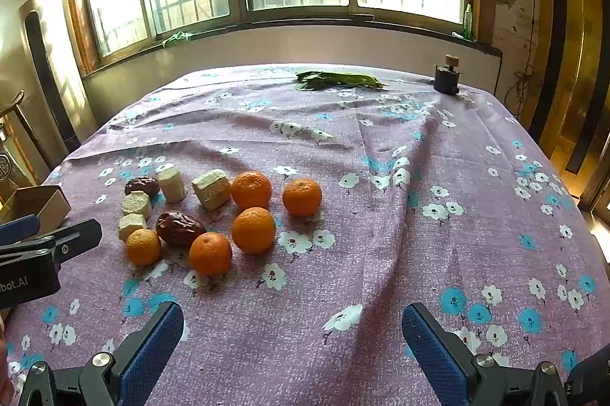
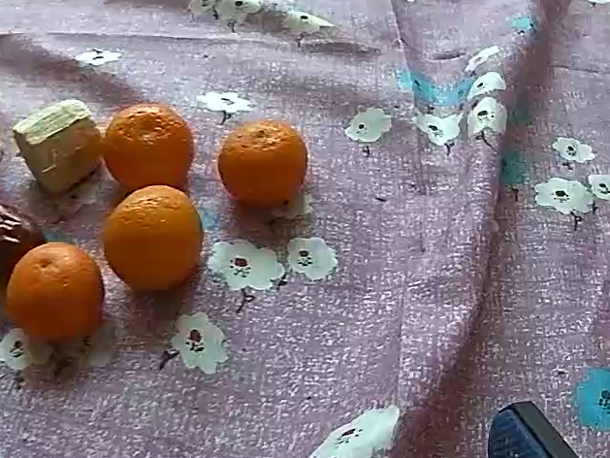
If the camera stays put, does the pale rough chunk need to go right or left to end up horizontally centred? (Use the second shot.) right
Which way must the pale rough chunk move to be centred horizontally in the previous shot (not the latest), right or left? right
